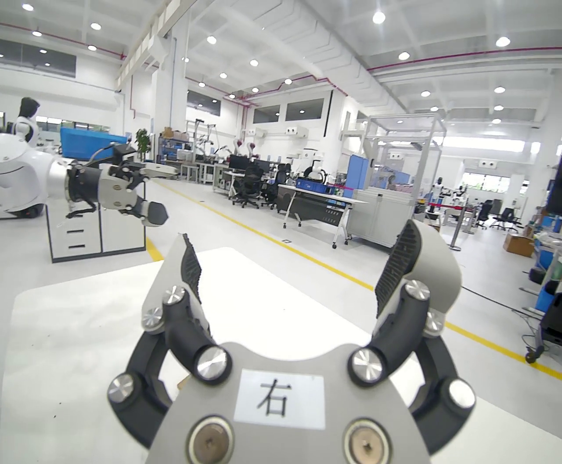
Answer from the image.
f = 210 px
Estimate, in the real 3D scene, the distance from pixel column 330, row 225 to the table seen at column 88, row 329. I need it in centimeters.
Around 427.3cm.

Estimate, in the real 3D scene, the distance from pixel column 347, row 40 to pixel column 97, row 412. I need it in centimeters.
Around 615.8cm.

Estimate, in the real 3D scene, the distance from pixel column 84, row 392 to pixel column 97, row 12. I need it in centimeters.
Around 740.7cm.

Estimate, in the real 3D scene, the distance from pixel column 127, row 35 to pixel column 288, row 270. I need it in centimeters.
Around 725.9cm.

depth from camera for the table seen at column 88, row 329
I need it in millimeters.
About 378mm from the camera.

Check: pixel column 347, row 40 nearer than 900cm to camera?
yep

